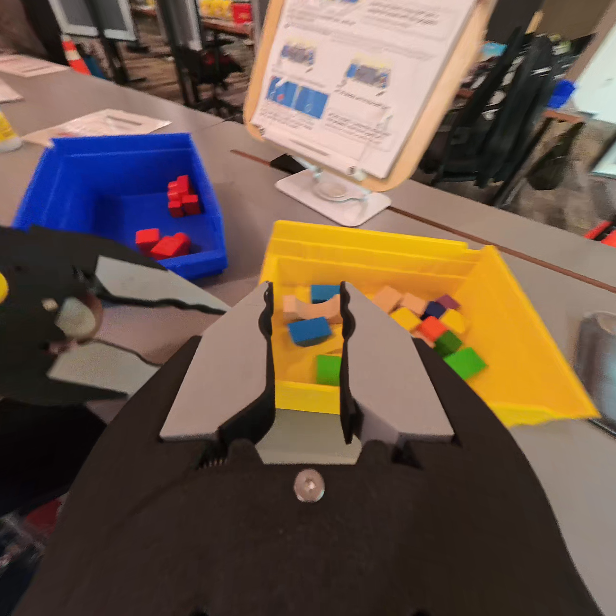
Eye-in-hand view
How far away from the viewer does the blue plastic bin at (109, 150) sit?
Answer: Approximately 0.444 meters
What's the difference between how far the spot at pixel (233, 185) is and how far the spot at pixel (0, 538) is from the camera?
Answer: Approximately 0.325 meters
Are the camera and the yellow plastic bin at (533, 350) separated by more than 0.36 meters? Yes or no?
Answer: No
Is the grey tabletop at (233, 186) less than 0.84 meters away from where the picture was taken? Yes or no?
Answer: Yes
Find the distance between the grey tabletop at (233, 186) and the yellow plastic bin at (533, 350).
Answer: Approximately 0.588 meters
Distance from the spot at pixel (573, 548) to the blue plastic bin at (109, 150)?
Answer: Approximately 0.784 meters
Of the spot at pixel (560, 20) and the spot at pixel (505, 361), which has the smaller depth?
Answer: The spot at pixel (505, 361)
